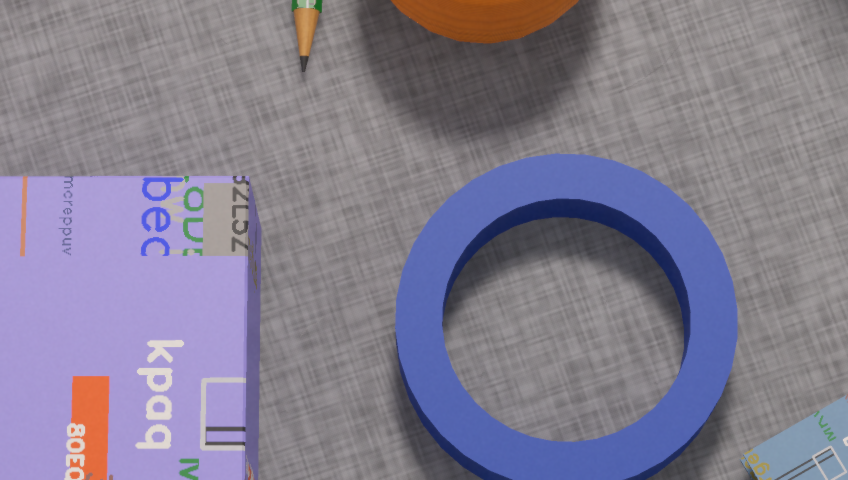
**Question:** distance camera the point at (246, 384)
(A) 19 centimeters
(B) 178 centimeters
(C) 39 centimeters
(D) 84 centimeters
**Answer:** D

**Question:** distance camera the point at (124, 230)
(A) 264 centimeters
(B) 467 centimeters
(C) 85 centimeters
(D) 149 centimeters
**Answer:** C

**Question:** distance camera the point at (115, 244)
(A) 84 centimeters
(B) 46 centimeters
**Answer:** A

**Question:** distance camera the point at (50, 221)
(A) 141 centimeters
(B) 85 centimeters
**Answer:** B

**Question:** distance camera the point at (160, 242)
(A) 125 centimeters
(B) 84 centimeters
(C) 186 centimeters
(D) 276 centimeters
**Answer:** B

